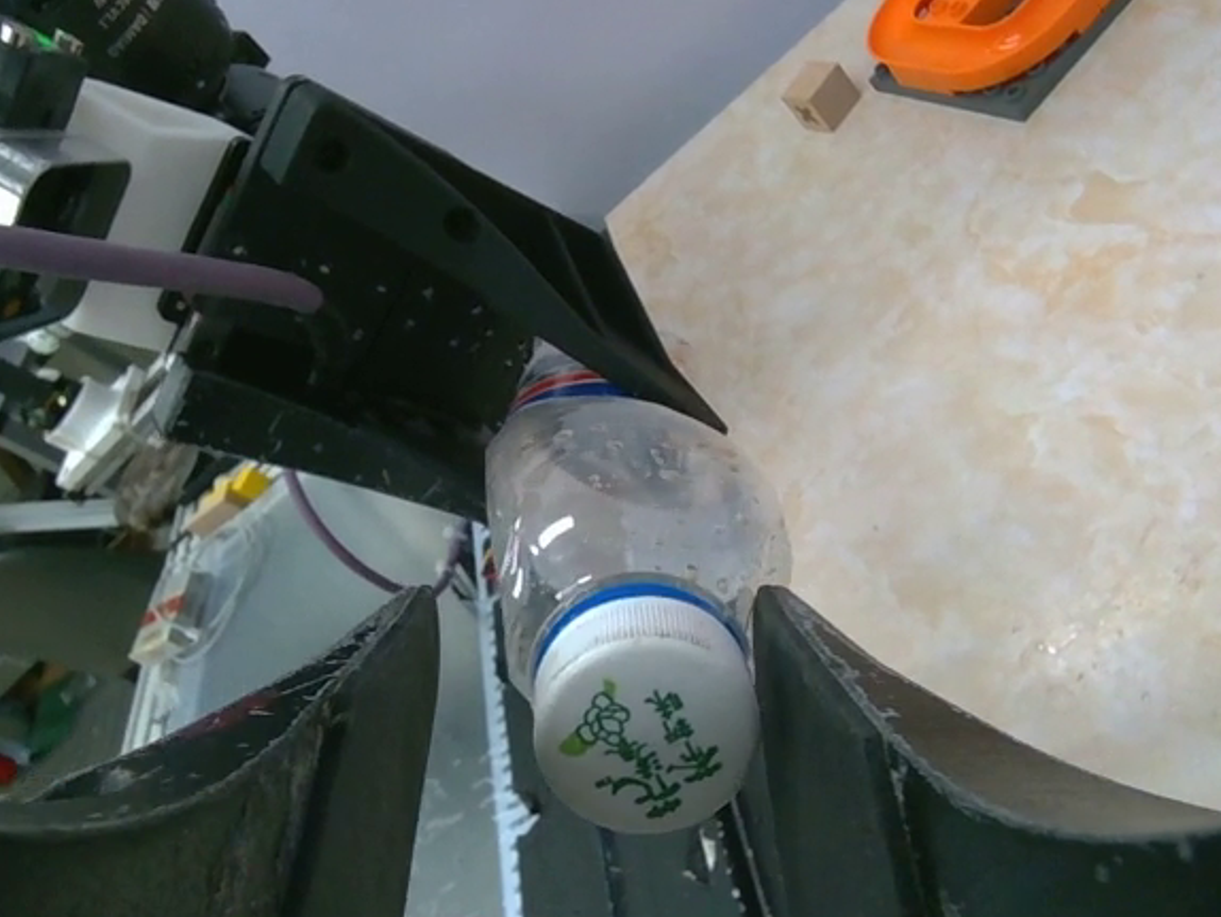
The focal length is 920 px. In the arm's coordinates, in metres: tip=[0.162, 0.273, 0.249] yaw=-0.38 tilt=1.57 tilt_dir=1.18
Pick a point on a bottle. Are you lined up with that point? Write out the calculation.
Bottle: pixel (637, 520)
Spot straight below the gripper: (597, 605)
Gap right in the image ~ 0.004 m
Gap up in the image ~ 0.019 m
Image right, in the arm's axes = (cos(yaw), sin(yaw)) = (cos(-0.38), sin(-0.38)) = (0.929, -0.371)
Image up, in the arm's axes = (-sin(yaw), cos(yaw)) = (0.371, 0.929)
Move = gap right * image right + gap up * image up = 0.004 * (0.929, -0.371) + 0.019 * (0.371, 0.929) = (0.011, 0.016) m
New position = tip + move = (0.162, 0.273) + (0.011, 0.016) = (0.173, 0.289) m
Distance to move = sqrt(0.011**2 + 0.016**2) = 0.019 m
Lined up (within 0.02 m)? 0.019 < 0.02, so yes
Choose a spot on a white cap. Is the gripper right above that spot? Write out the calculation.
White cap: pixel (643, 679)
Spot straight below the gripper: (597, 605)
Gap right in the image ~ 0.013 m
Gap up in the image ~ -0.020 m
Image right, in the arm's axes = (cos(yaw), sin(yaw)) = (cos(-0.38), sin(-0.38)) = (0.929, -0.371)
Image up, in the arm's axes = (-sin(yaw), cos(yaw)) = (0.371, 0.929)
Move = gap right * image right + gap up * image up = 0.013 * (0.929, -0.371) + (-0.020) * (0.371, 0.929) = (0.005, -0.023) m
New position = tip + move = (0.162, 0.273) + (0.005, -0.023) = (0.167, 0.250) m
Distance to move = sqrt(0.005**2 + (-0.023)**2) = 0.024 m
Lined up (within 0.02 m)? 0.024 >= 0.02, so no
